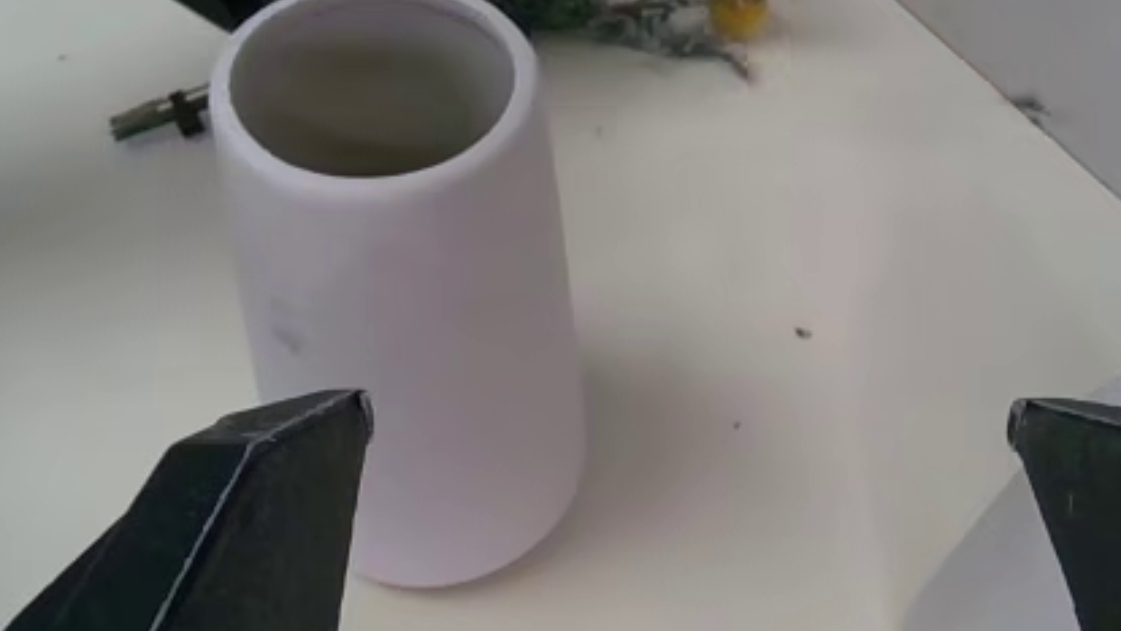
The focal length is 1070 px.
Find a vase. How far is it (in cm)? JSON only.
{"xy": [366, 280], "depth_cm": 18.8}
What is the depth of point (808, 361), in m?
0.34
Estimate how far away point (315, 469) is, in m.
0.09
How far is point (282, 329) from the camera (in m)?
0.20
